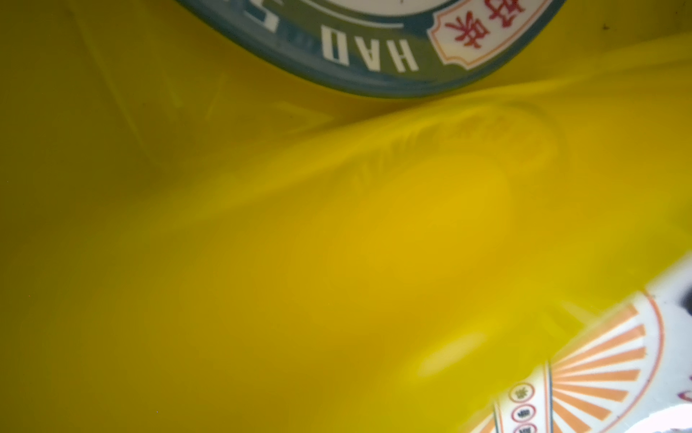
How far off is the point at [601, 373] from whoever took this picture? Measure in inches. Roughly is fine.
Around 6in.
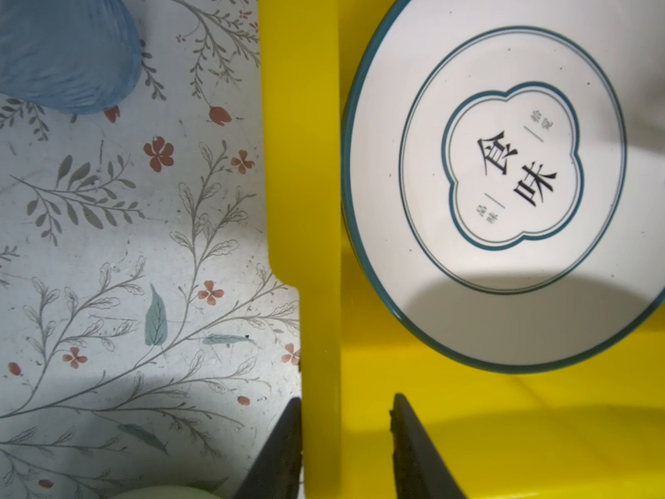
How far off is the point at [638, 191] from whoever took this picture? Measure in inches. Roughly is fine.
Around 6in.
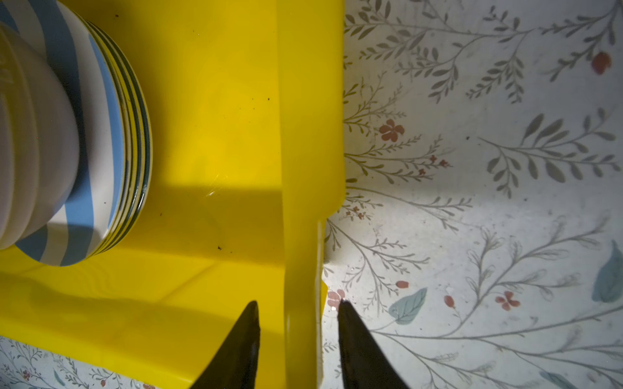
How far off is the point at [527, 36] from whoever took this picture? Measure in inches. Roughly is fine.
Around 5in.
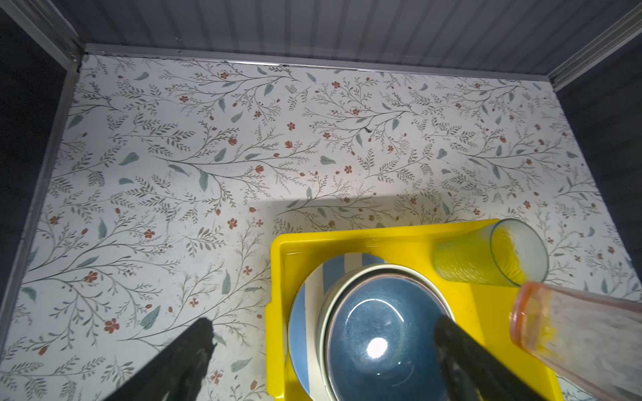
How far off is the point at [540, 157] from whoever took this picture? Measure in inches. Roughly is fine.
Around 21in.
